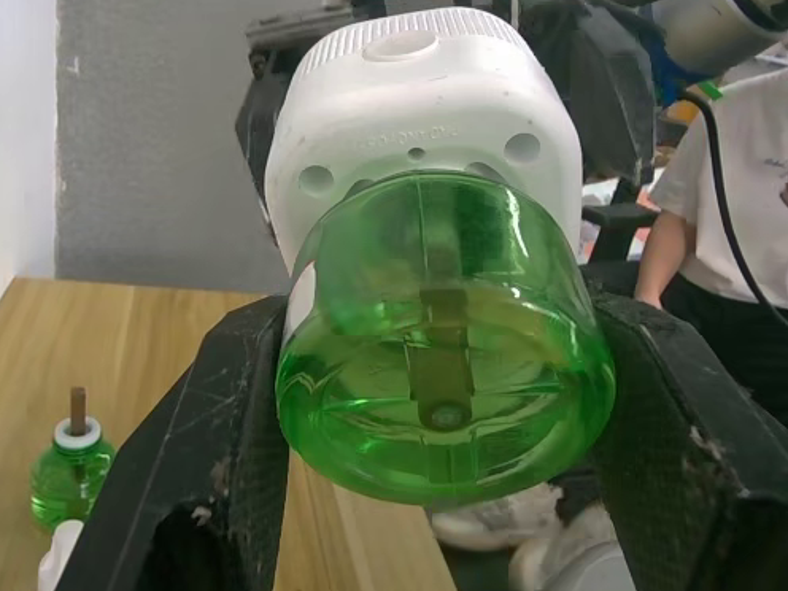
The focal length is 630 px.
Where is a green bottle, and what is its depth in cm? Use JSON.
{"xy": [447, 377], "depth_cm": 7.5}
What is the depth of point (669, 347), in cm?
7.2
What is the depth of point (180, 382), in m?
0.070
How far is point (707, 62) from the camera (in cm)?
31.2
